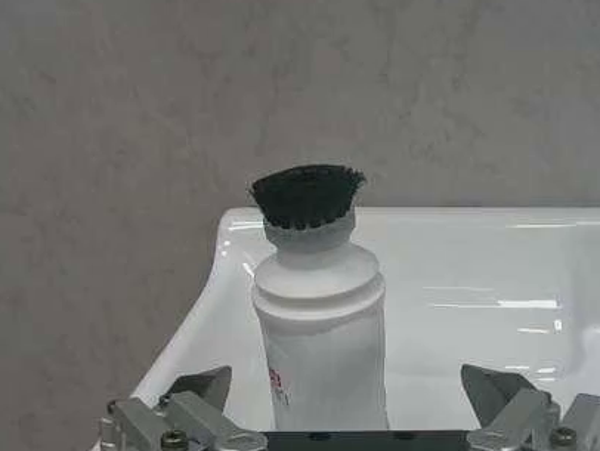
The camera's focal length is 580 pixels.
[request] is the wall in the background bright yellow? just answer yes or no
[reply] no
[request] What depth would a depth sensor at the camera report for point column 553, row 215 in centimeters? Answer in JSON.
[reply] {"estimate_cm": 34}
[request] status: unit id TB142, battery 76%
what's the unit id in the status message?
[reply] the unit id is TB142.
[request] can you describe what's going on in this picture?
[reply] a white bottle with a dark bristly brush on top stands in front of a glossy white basin. a plain grey wall fills the background, and the two metal jaws of a gripper poke in at the bottom, open on either side of the bottle.
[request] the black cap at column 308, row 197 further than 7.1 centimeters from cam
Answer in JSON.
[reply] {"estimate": true}
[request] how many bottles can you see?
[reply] there's one bottle.
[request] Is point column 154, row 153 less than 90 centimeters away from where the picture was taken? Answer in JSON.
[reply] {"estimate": true}
